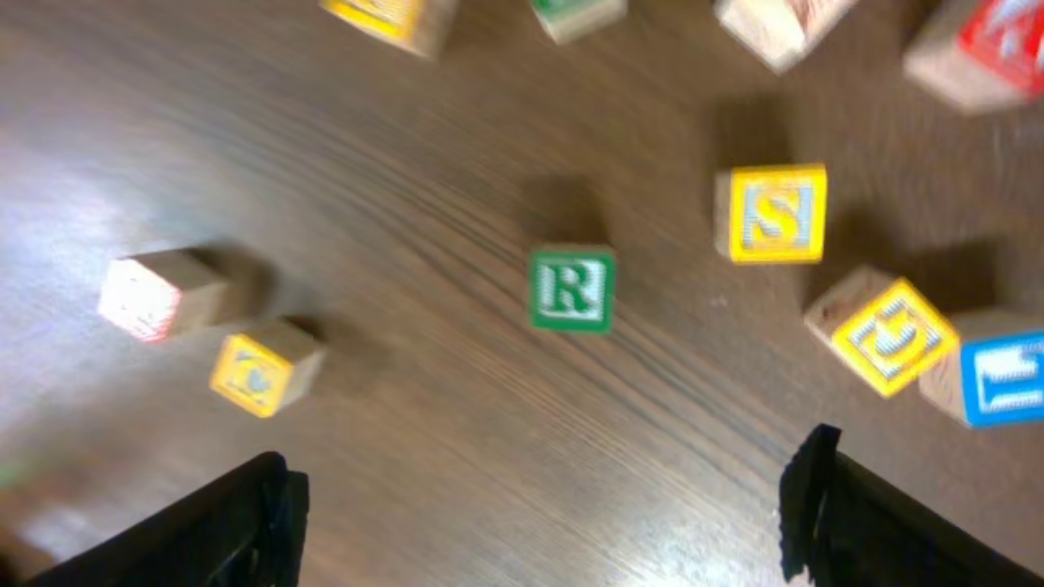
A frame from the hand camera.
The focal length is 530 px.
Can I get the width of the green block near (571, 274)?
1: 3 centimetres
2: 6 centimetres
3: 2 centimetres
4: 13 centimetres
1
